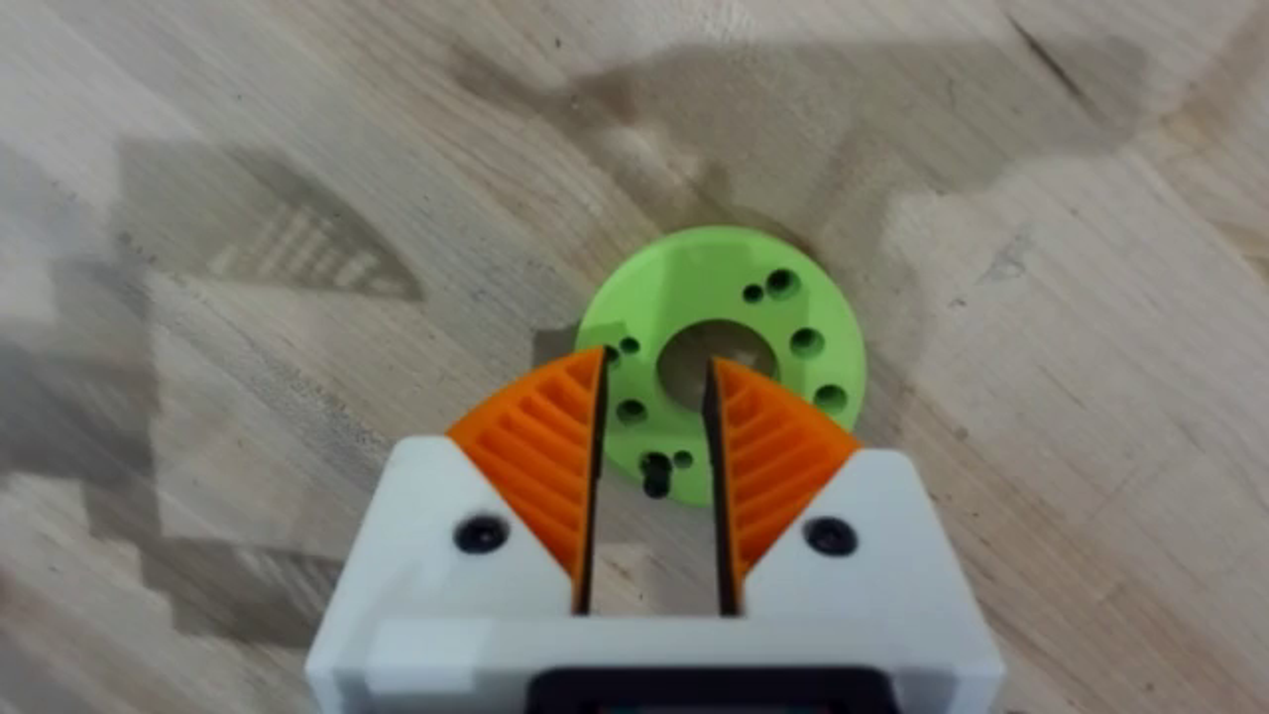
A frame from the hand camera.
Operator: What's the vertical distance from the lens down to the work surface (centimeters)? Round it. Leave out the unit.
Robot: 23
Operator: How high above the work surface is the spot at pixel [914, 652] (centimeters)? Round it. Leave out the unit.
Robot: 16
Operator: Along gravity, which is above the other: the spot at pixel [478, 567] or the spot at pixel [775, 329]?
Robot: spot at pixel [478, 567]
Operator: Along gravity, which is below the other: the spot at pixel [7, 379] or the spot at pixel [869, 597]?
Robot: spot at pixel [7, 379]
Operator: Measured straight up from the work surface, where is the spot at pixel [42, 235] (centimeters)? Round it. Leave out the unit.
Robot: 0
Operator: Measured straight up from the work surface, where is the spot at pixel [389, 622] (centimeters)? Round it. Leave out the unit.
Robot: 16
